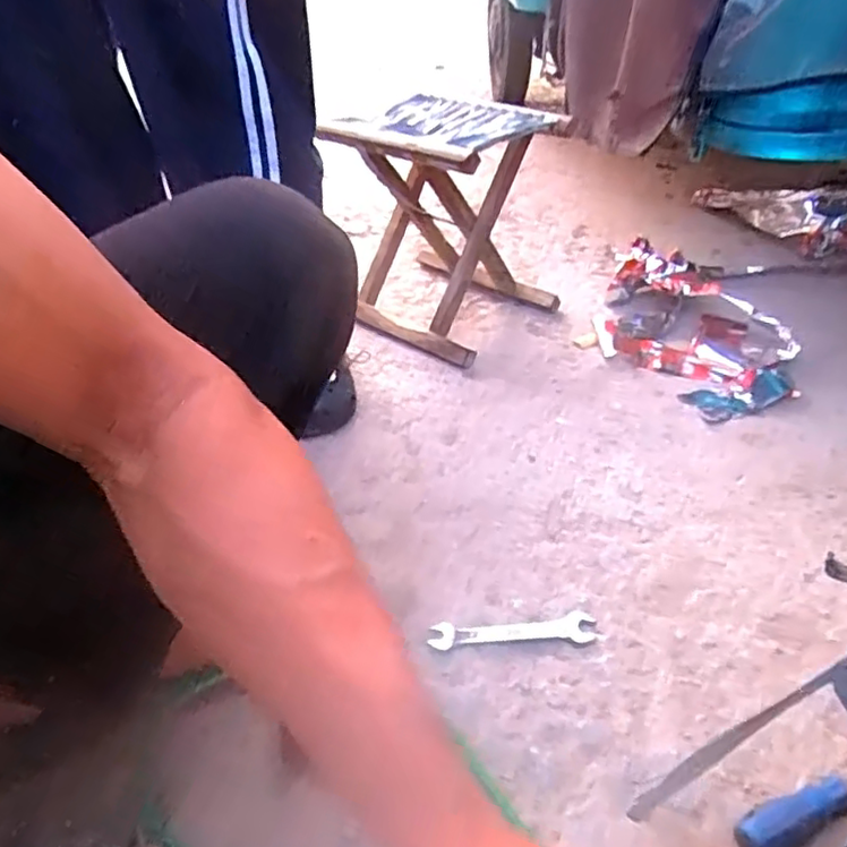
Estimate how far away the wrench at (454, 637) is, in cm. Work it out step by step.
Edge pixels: (429, 634), (596, 627)
True size across the view ≈ 15.6 cm
Size in the image = √((596 - 429)² + (634 - 627)²) = 167 px
Focal length ≈ 700 px
Depth = focal length · true size / size in the image = 700 · 15.6 / 167 = 65.4 cm
